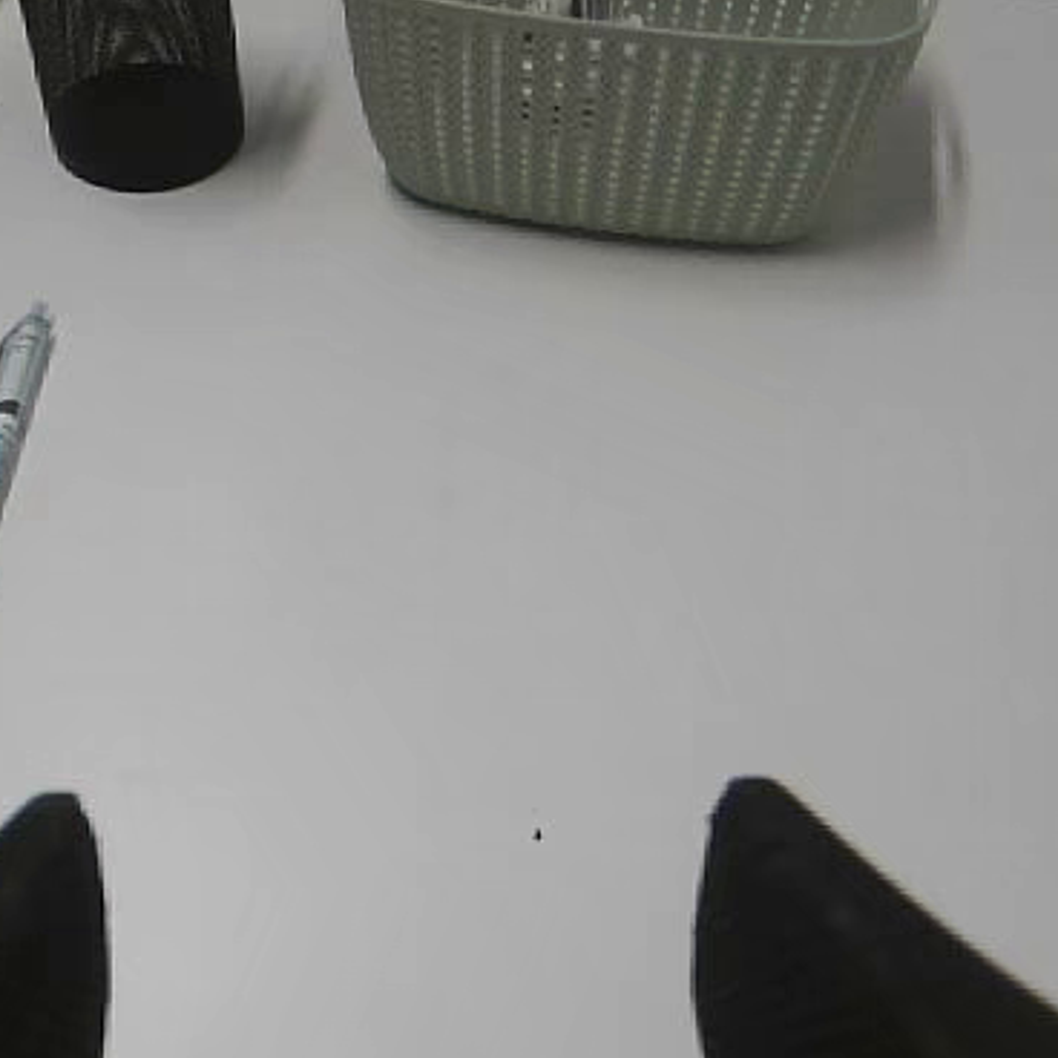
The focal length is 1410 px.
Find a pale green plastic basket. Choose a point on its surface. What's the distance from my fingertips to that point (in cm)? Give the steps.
Where the fingertips would meet: at (409, 901), depth ≈ 12.1 cm
Pale green plastic basket: at (700, 125), depth ≈ 45.4 cm
Ahead = object depth − fingertip depth = 45.4 − 12.1 = 33.3 cm
Right of the fingertips ≈ 9.0 cm
Down from the fingertips ≈ -18.0 cm
Straight-line distance = √(ahead² + right² + down²) = √(33.3² + 9.0² + (-18.0)²) = 38.9 cm
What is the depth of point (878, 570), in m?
0.416
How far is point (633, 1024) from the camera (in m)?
0.335
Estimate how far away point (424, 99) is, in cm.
47.3
